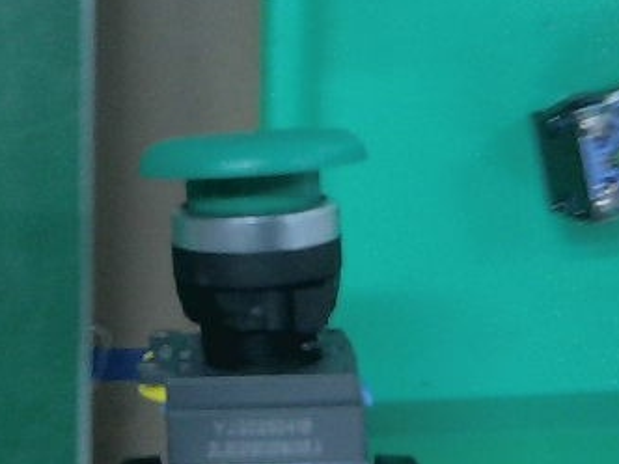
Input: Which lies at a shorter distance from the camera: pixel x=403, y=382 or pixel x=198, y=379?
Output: Pixel x=198, y=379
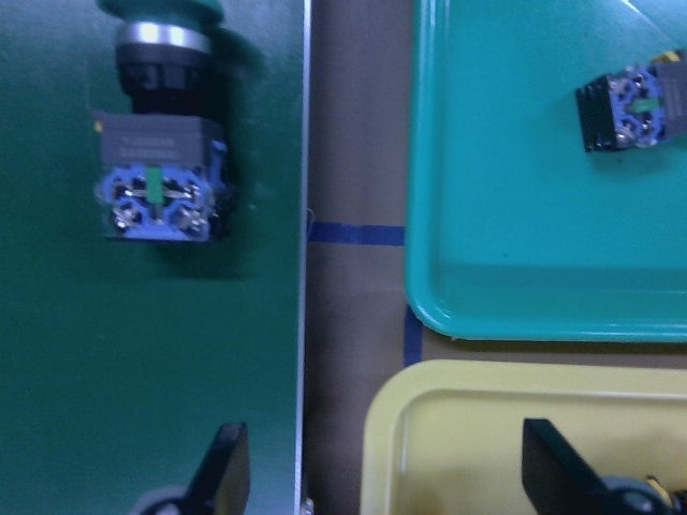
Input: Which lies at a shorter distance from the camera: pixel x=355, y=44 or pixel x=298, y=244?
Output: Pixel x=298, y=244
